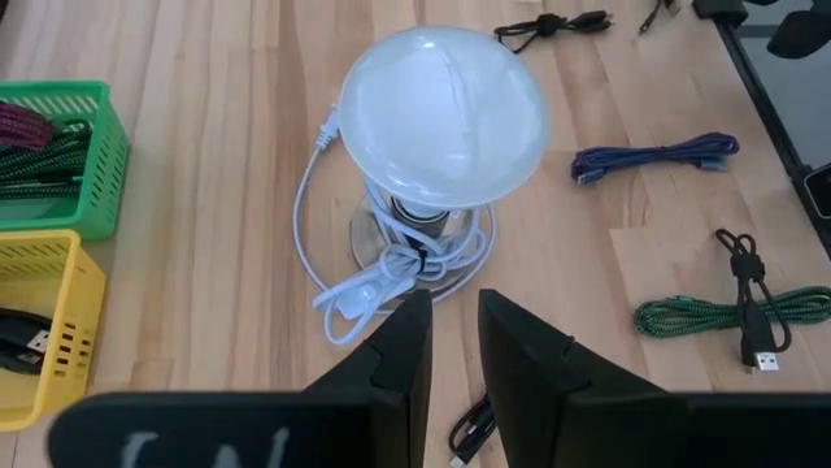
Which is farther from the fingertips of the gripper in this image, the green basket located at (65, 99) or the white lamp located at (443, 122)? the green basket
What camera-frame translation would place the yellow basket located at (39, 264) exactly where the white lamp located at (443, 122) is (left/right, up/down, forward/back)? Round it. 27 centimetres right, 7 centimetres up, 10 centimetres back
